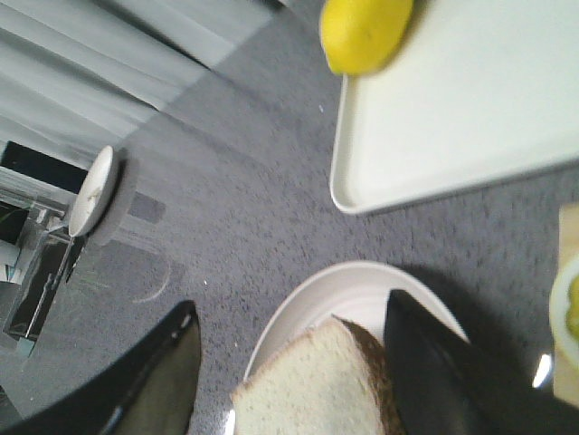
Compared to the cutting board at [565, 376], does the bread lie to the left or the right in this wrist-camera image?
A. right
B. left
B

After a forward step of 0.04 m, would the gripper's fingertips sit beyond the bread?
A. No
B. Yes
A

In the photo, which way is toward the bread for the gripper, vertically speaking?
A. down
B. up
A

